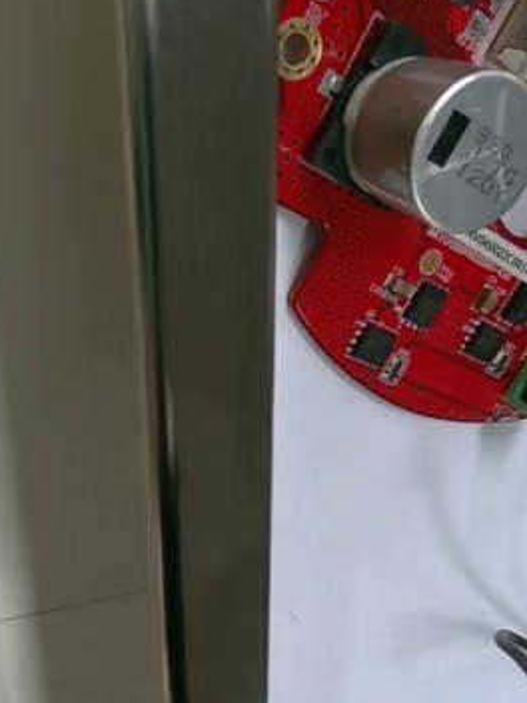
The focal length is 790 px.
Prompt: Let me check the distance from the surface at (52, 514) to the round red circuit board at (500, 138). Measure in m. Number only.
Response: 0.083

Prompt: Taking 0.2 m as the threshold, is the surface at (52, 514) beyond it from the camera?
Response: Nope

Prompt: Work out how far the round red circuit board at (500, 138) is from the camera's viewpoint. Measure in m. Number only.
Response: 0.108

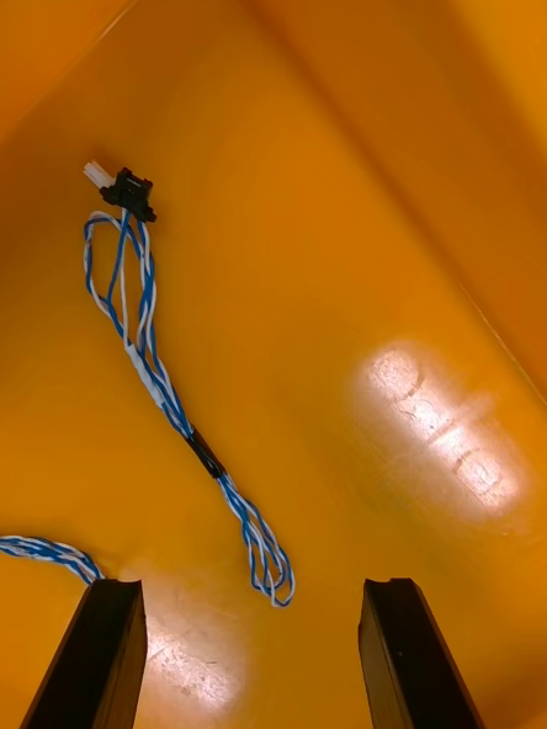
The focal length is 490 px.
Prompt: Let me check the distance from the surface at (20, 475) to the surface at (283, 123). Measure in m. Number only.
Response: 0.136

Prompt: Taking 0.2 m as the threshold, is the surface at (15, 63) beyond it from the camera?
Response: Nope

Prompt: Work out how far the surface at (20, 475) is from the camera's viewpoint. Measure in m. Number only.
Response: 0.155

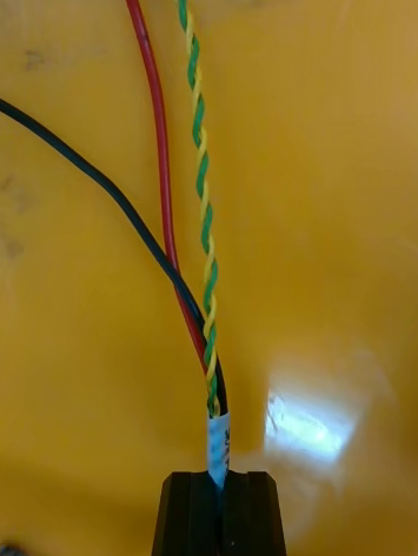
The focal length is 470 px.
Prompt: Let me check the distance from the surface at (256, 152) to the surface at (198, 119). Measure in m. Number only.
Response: 0.012

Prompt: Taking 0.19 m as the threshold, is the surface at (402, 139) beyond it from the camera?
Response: Nope

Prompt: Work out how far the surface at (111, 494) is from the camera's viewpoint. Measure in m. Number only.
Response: 0.120

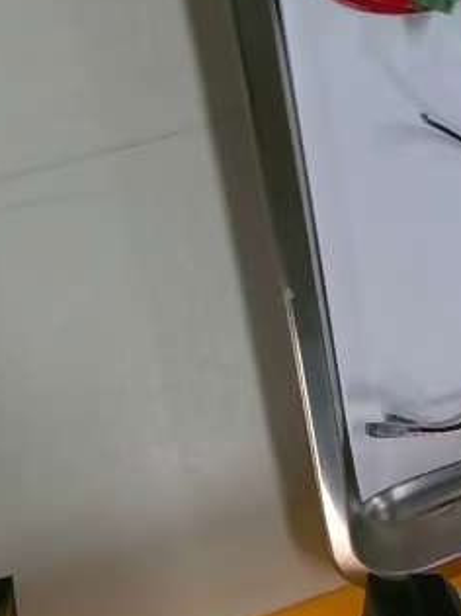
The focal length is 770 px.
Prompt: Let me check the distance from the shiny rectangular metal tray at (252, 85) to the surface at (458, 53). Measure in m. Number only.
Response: 0.076

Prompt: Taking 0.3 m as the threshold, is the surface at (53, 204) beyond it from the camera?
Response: Nope

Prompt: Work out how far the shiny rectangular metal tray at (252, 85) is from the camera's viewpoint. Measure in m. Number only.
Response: 0.246

